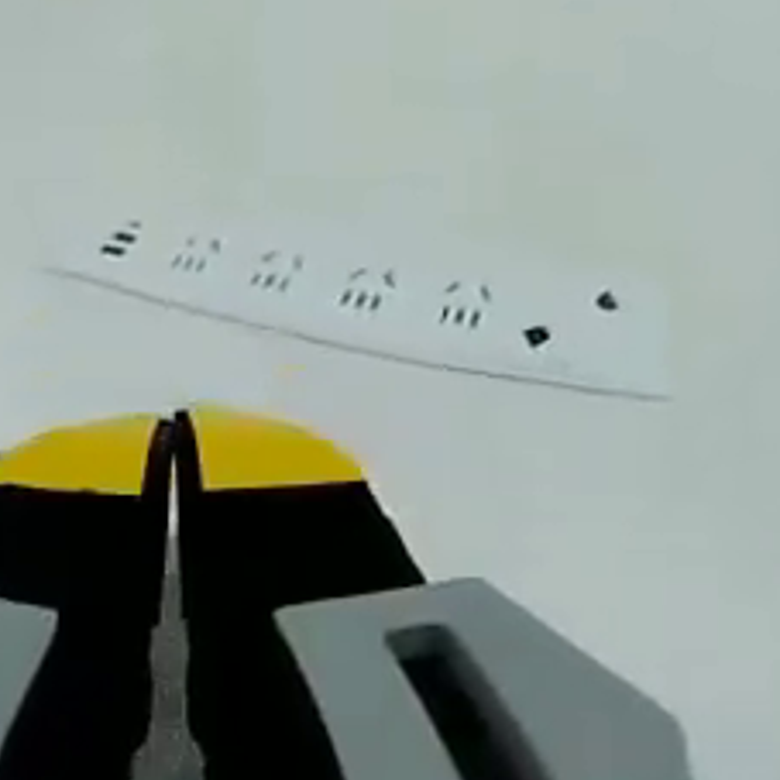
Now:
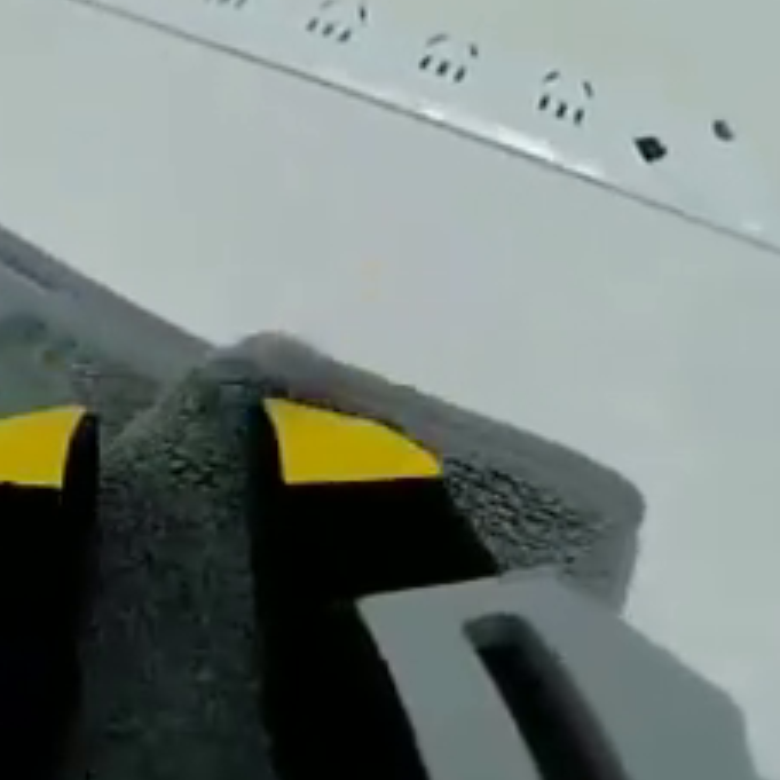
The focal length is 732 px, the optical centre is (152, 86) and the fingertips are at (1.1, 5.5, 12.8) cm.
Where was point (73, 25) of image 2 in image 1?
[75, 303]
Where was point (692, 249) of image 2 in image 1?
[584, 417]
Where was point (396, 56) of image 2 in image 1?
[325, 296]
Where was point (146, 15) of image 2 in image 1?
[130, 287]
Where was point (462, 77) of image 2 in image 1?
[377, 306]
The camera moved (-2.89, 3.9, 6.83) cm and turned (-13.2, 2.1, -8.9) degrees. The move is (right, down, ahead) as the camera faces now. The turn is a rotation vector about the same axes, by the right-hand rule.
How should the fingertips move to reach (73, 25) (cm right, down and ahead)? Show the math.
Match in image 1: (75, 303)
Lens distortion: too large to triangulate
Depth ≈ 27.2 cm
Right of the camera = (x − centre x) × depth / focal length = (73 − 152) × 27.2 / 732 = -2.9 cm
Down from the camera = (y − centre y) × depth / focal length = (25 − 86) × 27.2 / 732 = -2.3 cm
Offset = (right, down, depth) − fingertips = (-2.9, -2.3, 27.2) − (1.1, 5.5, 12.8) = (-4.0, -7.8, 14.4) cm
Would closing now pinch that exact spot? no
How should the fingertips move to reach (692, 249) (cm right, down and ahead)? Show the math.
Match in image 1: (584, 417)
Lens distortion: too large to triangulate
Depth ≈ 16.1 cm
Right of the camera ≈ 15.2 cm
Down from the camera ≈ 4.6 cm
Offset = (right, down, depth) − fingertips = (15.2, 4.6, 16.1) − (1.1, 5.5, 12.8) = (14.1, -0.9, 3.3) cm
Would closing now pinch that exact spot? no
